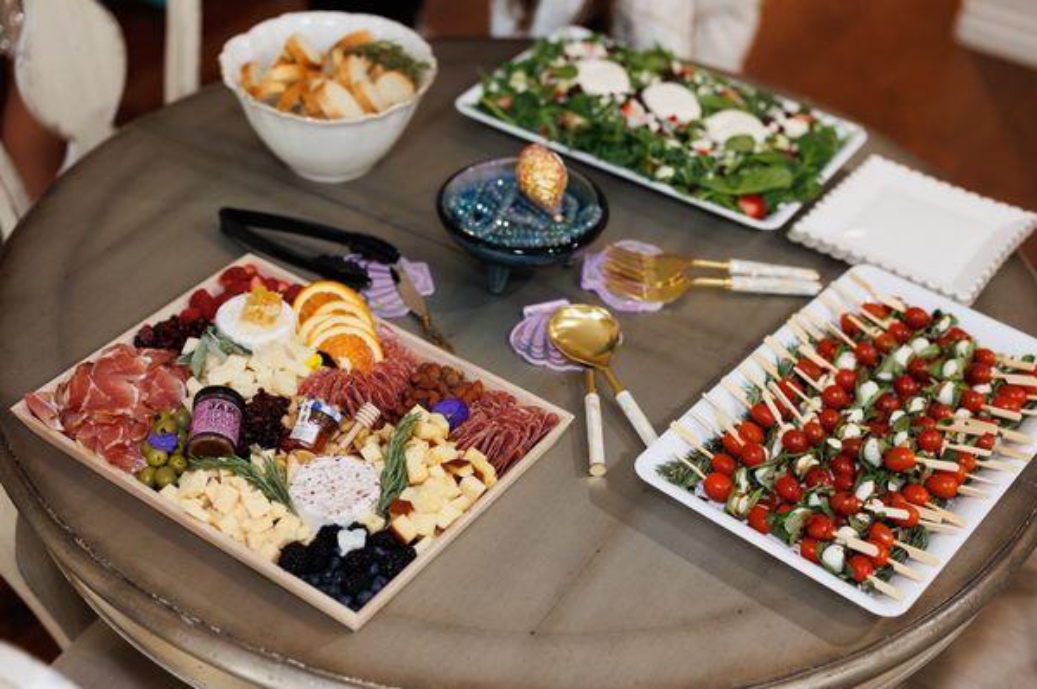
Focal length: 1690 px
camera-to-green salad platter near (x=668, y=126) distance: 2.1 meters
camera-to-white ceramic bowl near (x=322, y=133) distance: 1.9 meters
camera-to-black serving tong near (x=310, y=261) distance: 1.9 meters
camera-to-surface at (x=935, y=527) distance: 1.6 meters
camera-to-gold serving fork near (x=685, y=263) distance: 1.9 meters
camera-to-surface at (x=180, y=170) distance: 2.0 meters
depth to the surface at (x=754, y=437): 1.7 meters
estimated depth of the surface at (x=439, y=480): 1.6 meters
